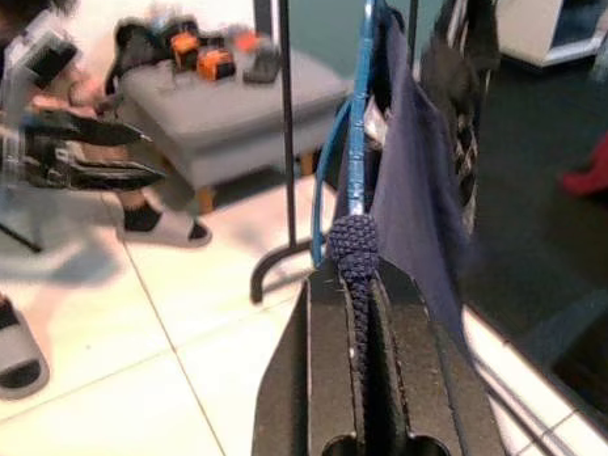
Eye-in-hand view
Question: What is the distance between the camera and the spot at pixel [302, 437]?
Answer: ~6.6 cm

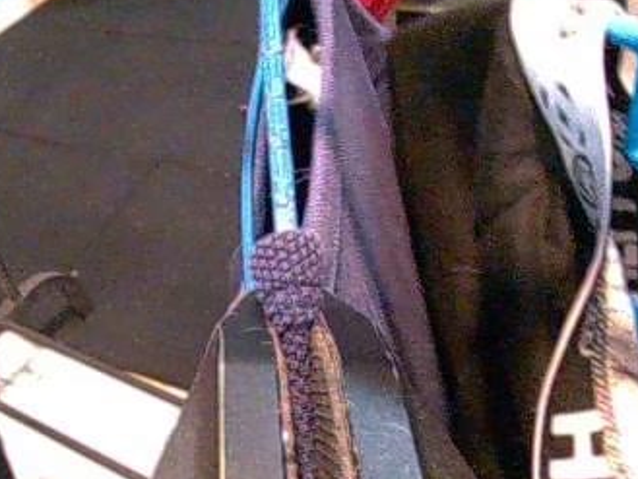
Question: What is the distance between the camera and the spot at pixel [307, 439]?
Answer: ~7.9 cm

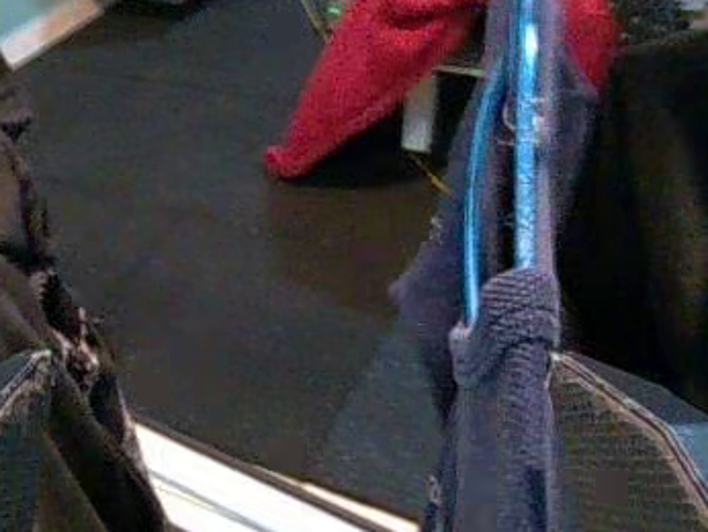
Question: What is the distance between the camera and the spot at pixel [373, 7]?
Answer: ~124.3 cm

